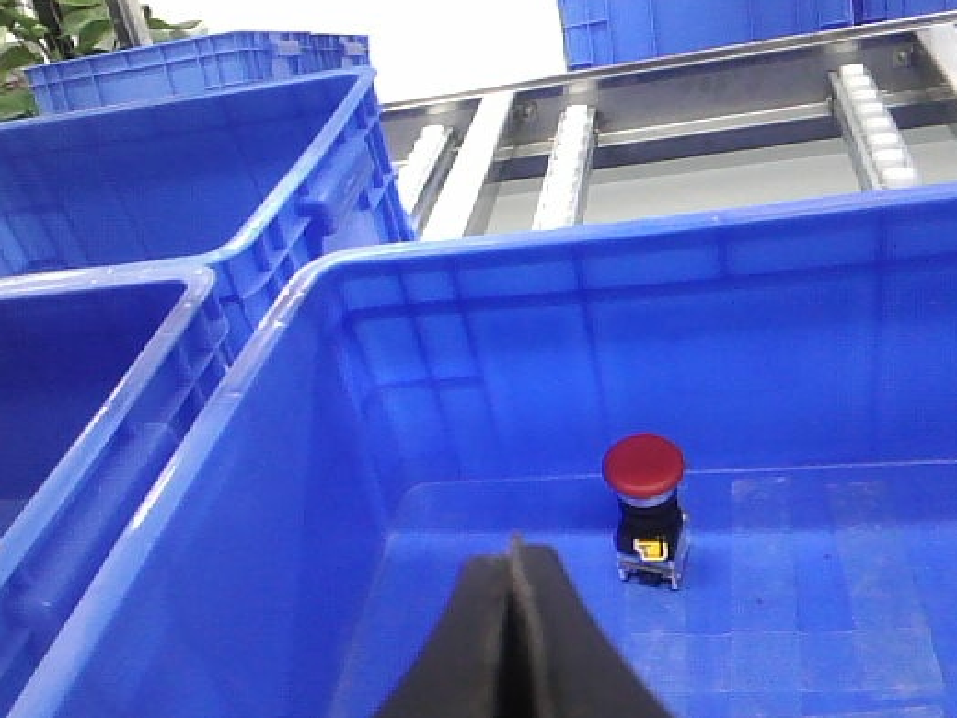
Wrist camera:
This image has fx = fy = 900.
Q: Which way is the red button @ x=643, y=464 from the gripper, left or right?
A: Right.
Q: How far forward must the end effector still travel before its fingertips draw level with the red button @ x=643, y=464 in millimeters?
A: 289 mm ahead.
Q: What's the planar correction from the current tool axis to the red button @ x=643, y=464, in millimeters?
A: You'd move 66 mm to the right and 121 mm down.
